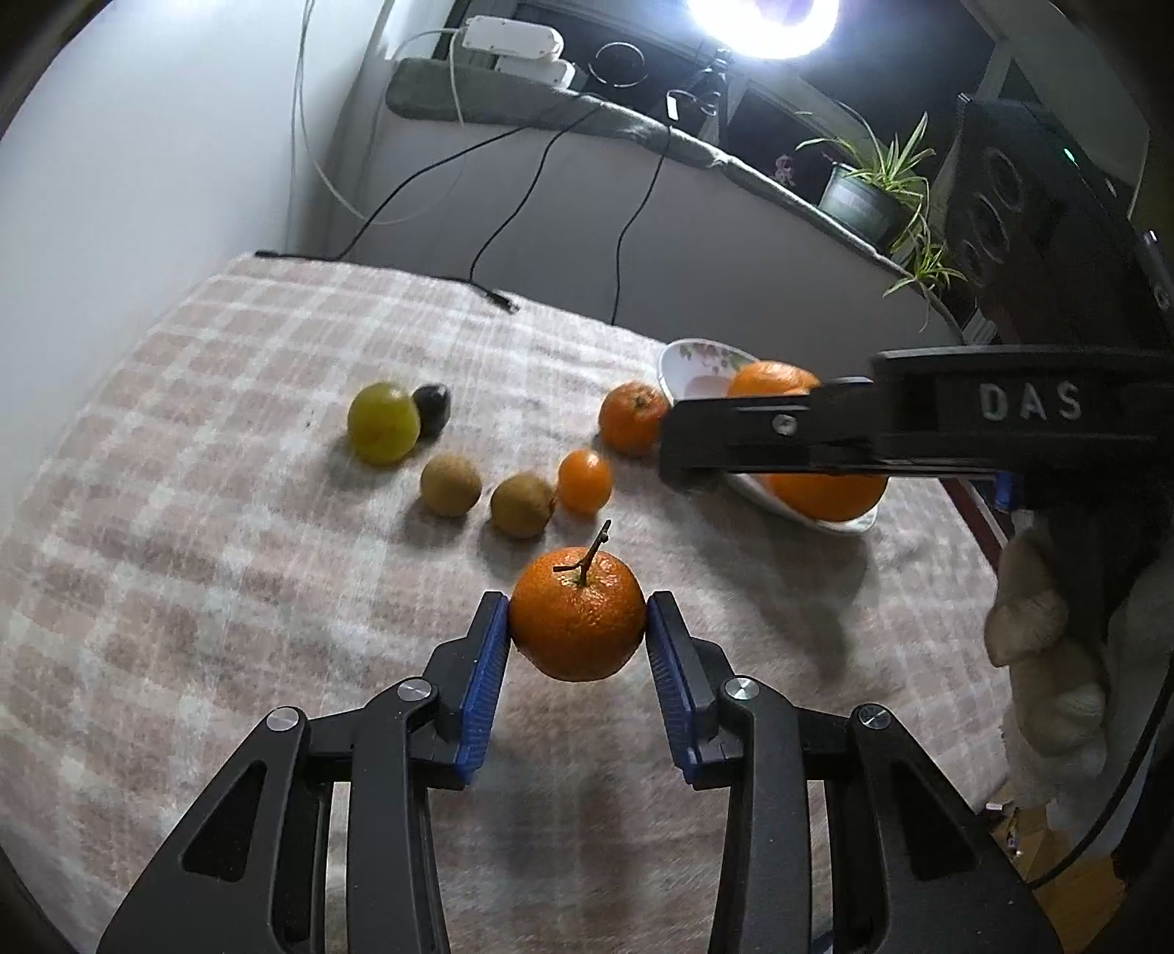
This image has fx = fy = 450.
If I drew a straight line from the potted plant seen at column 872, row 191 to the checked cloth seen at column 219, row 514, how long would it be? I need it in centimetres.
88.3 centimetres
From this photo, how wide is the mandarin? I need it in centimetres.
3.7 centimetres
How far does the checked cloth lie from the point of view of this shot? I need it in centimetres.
13.3 centimetres
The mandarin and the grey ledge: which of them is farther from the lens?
the grey ledge
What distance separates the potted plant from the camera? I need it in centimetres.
50.7 centimetres
